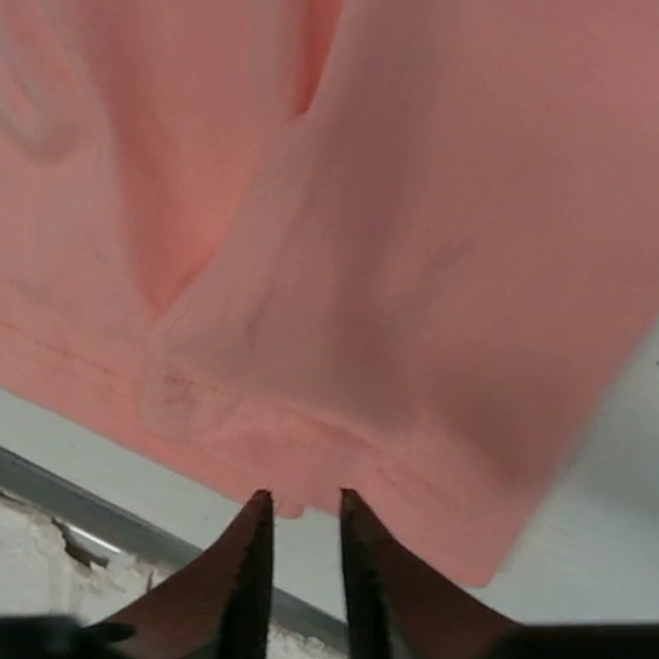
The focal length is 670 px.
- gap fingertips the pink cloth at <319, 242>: 67 millimeters
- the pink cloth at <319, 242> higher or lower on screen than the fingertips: higher
